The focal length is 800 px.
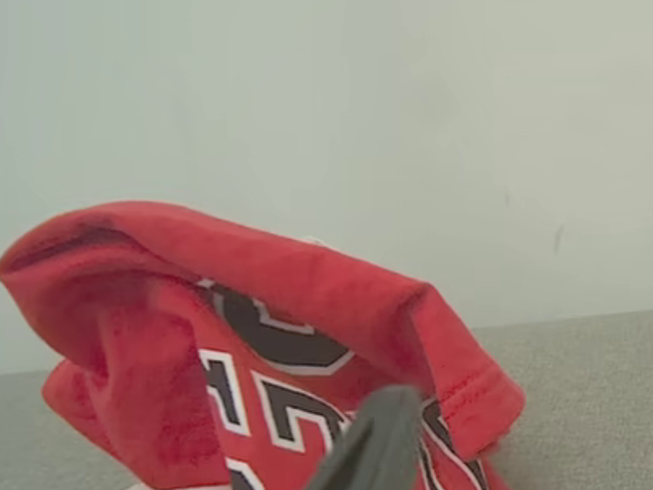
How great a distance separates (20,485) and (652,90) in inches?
17.78

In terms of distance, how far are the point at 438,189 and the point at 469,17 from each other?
0.127 metres

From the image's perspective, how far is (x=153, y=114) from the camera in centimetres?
71.8

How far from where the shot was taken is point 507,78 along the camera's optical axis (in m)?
0.591

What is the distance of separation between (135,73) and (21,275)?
47.9 cm

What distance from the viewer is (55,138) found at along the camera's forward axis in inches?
30.00

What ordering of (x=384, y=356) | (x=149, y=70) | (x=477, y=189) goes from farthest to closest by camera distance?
(x=149, y=70) > (x=477, y=189) > (x=384, y=356)

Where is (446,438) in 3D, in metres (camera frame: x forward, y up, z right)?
(0.246, -0.059, 0.035)

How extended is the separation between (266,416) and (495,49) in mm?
427

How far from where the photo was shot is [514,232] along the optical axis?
624mm

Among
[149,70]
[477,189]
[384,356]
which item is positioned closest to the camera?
[384,356]

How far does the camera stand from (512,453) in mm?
333

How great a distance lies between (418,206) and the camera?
651 millimetres

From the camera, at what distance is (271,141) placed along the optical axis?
685mm

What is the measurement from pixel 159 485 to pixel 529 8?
16.84 inches

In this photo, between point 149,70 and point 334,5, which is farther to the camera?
point 149,70

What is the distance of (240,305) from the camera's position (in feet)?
0.807

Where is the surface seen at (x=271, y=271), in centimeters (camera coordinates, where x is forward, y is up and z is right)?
(23.9, -0.8, -1.4)

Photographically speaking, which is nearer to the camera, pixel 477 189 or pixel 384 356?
pixel 384 356

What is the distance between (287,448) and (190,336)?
4.2cm

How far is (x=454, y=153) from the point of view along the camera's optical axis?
2.049ft

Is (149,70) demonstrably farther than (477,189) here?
Yes

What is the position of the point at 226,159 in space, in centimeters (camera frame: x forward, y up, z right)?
(70.6, 6.4, -7.2)
